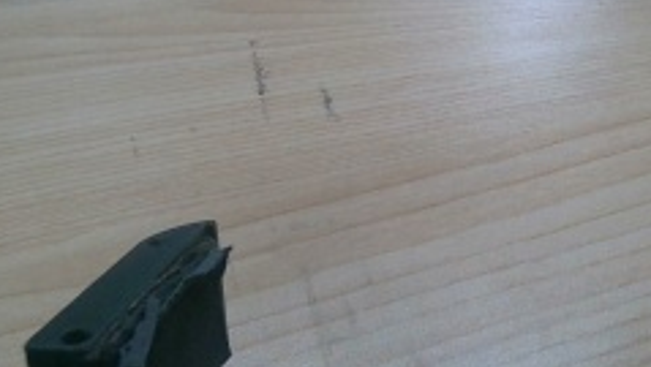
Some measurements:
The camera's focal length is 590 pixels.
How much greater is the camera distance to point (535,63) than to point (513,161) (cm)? Point (535,63) is farther by 2.8 cm.
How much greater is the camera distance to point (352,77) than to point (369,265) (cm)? Point (352,77) is farther by 4.9 cm.
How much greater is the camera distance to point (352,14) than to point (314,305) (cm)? Point (352,14) is farther by 7.8 cm.
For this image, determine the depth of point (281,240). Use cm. Estimated at 16.8 cm.
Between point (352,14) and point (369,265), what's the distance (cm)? Somewhere around 11.3 cm.
